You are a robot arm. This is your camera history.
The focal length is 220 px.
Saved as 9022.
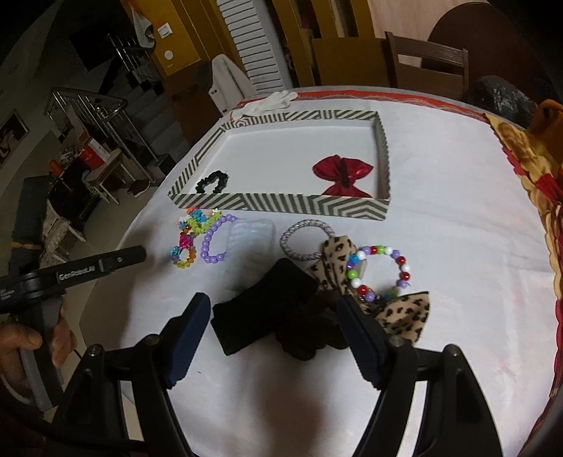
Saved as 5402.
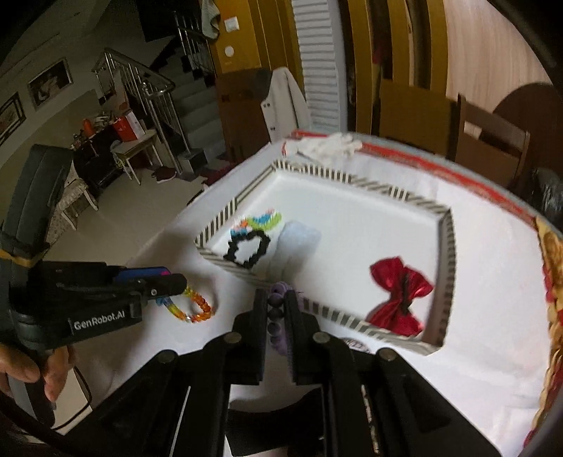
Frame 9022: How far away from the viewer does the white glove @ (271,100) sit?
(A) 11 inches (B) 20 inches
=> B
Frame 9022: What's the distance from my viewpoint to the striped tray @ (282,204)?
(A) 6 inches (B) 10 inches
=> B
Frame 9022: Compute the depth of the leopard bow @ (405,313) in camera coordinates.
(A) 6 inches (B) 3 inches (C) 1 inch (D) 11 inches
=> A
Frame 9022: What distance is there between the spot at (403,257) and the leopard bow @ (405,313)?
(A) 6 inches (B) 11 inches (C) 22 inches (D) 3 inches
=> D
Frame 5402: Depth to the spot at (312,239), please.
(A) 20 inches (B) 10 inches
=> B
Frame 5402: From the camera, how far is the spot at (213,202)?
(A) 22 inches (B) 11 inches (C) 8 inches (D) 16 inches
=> D
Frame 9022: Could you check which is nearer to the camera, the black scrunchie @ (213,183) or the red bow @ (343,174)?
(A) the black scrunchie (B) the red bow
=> B
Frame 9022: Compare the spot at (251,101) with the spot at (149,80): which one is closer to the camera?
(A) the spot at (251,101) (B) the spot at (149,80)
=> A
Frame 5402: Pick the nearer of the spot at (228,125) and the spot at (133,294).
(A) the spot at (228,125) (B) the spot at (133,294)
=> B
